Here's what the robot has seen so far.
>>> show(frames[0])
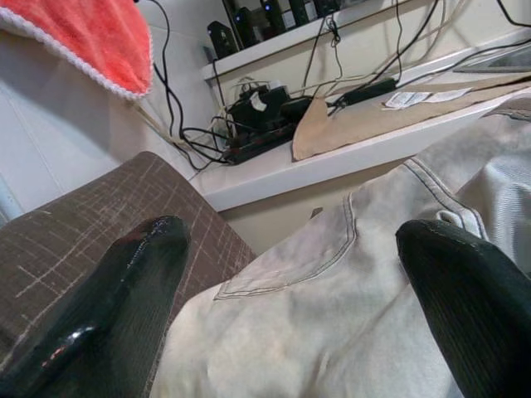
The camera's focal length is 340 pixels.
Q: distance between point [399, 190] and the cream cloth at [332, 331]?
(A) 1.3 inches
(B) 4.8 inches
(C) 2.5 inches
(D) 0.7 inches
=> (B)
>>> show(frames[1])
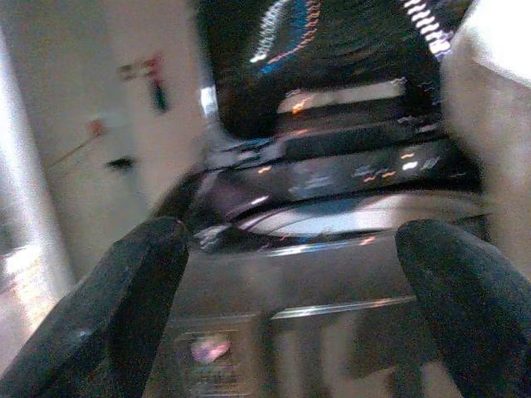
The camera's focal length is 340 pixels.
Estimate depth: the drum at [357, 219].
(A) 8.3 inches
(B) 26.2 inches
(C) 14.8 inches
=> (B)
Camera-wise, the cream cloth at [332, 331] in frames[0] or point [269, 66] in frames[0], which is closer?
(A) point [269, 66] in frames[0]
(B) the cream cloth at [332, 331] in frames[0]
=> (B)
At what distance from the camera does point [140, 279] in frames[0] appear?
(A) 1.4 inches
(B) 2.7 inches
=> (B)
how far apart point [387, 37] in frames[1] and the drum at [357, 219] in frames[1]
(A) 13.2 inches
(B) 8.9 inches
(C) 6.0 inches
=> (A)
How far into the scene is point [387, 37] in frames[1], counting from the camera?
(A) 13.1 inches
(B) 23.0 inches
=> (B)
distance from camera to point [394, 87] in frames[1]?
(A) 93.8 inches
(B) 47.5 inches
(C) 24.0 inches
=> (C)
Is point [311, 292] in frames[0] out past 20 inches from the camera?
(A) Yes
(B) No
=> (B)
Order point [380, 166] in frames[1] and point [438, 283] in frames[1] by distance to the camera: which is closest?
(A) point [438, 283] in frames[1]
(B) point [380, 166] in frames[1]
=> (A)
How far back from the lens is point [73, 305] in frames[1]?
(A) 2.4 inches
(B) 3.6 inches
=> (A)
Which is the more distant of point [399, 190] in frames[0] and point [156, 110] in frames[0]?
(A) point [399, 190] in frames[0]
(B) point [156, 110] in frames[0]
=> (B)
